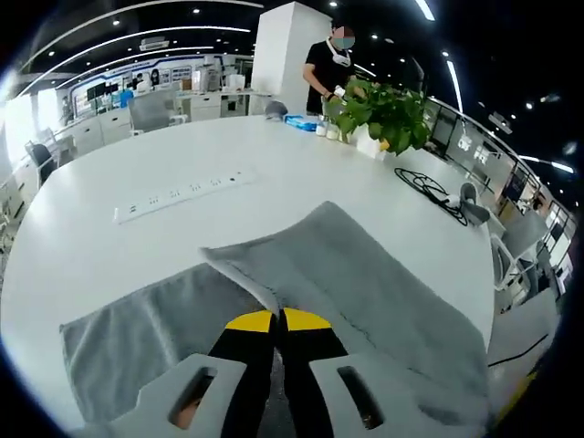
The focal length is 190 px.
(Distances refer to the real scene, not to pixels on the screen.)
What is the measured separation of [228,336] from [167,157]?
0.51m

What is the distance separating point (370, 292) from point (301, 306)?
8.4 cm

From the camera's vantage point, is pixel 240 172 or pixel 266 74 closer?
pixel 240 172

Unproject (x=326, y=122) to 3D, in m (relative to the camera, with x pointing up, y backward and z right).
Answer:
(0.406, -0.701, 0.164)

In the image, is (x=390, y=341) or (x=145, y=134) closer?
(x=390, y=341)

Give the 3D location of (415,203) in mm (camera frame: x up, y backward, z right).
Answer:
(51, -435, 350)

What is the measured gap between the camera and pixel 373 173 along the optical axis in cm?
52.3

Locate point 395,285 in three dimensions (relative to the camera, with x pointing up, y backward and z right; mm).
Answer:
(-85, -224, 150)

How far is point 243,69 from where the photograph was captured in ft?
14.87

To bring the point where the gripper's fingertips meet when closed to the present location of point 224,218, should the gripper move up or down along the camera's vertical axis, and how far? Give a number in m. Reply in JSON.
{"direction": "up", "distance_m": 0.057}

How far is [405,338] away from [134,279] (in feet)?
1.06

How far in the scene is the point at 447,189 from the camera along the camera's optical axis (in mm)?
628

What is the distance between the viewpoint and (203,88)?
2.46 metres

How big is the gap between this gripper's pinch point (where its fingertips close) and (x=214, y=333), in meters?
0.08

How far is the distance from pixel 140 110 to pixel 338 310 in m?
2.41

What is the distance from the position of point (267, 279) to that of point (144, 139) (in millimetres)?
732

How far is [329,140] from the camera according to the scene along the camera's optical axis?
2.359 feet

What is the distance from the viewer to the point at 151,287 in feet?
0.57

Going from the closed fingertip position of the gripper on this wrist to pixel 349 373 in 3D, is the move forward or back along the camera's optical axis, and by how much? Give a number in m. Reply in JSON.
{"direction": "back", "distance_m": 0.072}

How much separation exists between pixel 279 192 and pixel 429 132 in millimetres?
589

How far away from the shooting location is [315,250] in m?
0.23

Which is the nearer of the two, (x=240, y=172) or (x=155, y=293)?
(x=155, y=293)

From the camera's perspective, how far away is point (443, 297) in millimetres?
216

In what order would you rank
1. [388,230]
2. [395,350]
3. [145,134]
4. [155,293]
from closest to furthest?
[395,350]
[155,293]
[388,230]
[145,134]

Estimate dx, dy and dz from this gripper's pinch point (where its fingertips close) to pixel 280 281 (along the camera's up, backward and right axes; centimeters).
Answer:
(-0.9, -6.5, -0.3)

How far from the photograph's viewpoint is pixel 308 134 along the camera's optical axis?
0.73 metres

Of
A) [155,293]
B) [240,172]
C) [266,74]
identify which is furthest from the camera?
[266,74]
